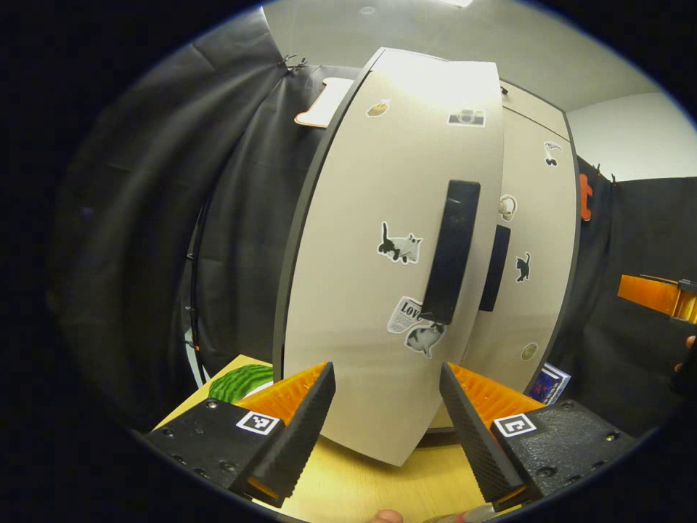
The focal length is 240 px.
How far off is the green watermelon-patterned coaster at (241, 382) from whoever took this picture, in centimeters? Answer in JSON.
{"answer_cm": 43.6}
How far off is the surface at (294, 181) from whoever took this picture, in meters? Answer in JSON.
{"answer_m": 0.672}
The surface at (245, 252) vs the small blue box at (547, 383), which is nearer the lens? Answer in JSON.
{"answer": "small blue box at (547, 383)"}
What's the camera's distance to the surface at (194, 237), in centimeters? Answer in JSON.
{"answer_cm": 59.8}
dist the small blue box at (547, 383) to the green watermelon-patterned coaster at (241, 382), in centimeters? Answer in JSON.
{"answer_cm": 68.6}
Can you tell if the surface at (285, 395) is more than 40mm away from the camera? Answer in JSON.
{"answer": true}
